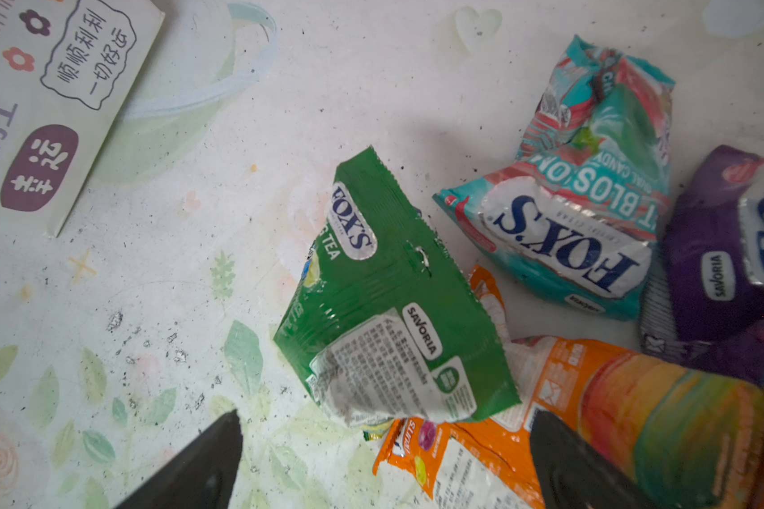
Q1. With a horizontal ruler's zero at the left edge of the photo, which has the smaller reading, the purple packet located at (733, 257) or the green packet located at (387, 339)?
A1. the green packet

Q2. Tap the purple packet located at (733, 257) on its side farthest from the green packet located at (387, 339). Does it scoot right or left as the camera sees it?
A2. left

